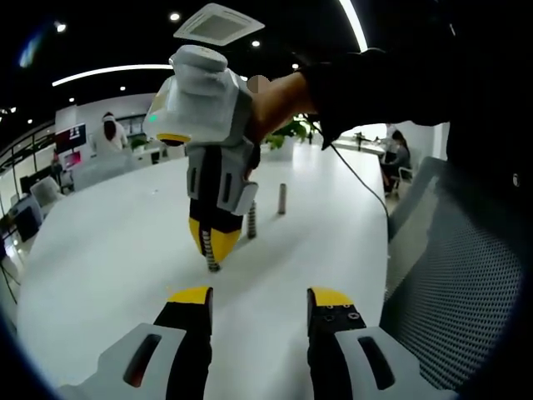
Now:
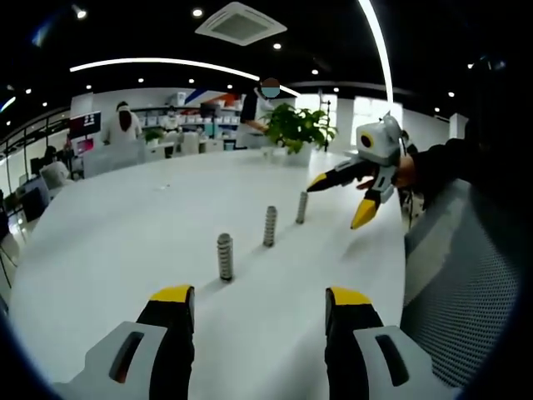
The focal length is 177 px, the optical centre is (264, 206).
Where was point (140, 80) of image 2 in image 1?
[122, 88]
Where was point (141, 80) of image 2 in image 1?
[123, 88]
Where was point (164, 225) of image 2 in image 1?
[155, 227]
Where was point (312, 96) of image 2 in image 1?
hidden
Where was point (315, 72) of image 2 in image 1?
[295, 66]
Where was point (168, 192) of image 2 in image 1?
[157, 197]
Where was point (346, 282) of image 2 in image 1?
[325, 264]
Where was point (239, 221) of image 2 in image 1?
hidden
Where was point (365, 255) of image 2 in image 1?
[345, 239]
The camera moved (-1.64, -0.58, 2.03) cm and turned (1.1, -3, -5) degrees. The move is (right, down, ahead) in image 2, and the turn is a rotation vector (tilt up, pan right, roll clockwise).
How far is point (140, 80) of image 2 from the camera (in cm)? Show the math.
Same point in image 1: (122, 88)
Lens distortion: too large to triangulate
Depth ≈ 270.7 cm
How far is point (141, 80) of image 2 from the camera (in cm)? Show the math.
Same point in image 1: (123, 88)
Lens distortion: too large to triangulate
Depth ≈ 271.9 cm
